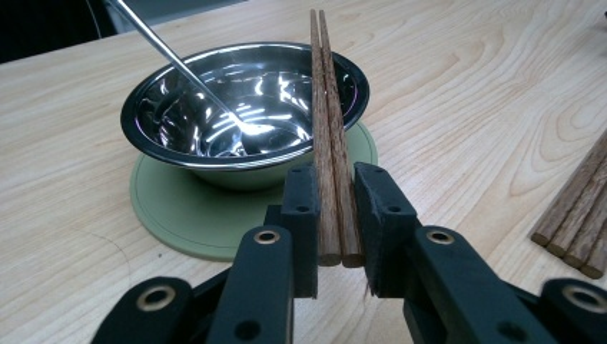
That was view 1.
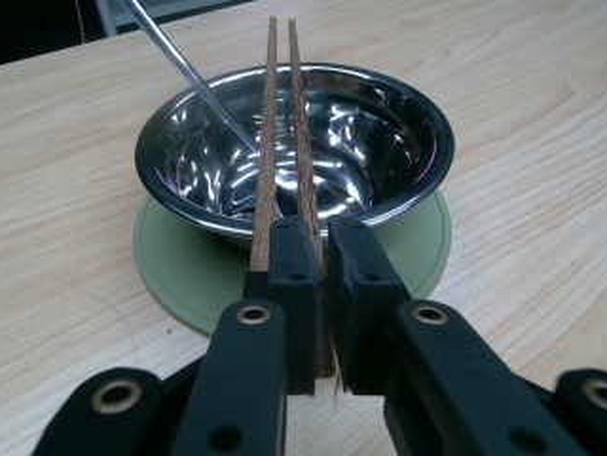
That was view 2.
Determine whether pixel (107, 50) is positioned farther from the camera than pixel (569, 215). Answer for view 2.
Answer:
Yes.
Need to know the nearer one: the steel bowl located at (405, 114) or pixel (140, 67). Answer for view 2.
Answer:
steel bowl located at (405, 114)
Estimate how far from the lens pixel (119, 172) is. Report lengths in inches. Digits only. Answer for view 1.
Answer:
8.1
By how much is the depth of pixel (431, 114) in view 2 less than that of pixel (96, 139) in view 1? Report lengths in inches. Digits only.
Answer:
1.8
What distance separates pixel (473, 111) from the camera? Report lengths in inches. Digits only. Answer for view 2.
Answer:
11.4
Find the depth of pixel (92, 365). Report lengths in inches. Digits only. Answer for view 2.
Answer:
6.2
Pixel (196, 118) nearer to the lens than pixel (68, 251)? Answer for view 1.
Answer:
No.
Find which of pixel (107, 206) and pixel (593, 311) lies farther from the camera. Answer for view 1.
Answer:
pixel (107, 206)
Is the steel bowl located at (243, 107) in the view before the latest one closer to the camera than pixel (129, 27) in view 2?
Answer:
Yes.
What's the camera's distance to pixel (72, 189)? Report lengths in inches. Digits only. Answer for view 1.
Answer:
7.7
